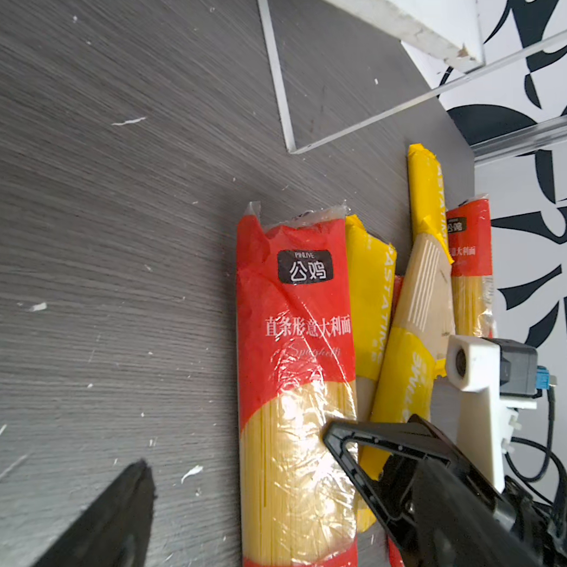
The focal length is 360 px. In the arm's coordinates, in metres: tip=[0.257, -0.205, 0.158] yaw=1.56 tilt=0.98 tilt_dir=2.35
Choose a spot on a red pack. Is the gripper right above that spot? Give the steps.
Red pack: at (294, 292)
Where the gripper would land: (76, 415)
Error right in the picture ≈ 0.105 m
Error up in the picture ≈ 0.066 m
Picture right, in the arm's axes = (cos(yaw), sin(yaw)) = (cos(1.56), sin(1.56)) = (0.011, 1.000)
Picture up, in the arm's axes = (-sin(yaw), cos(yaw)) = (-1.000, 0.011)
Move = error right × picture right + error up × picture up = 0.105 × (0.011, 1.000) + 0.066 × (-1.000, 0.011) = (-0.065, 0.106) m
New position = tip + move = (0.257, -0.205) + (-0.065, 0.106) = (0.192, -0.099) m
Length of the move = √((-0.065)² + 0.106²) = 0.124 m
Lined up (within 0.02 m)? 0.124 ≥ 0.02, so no
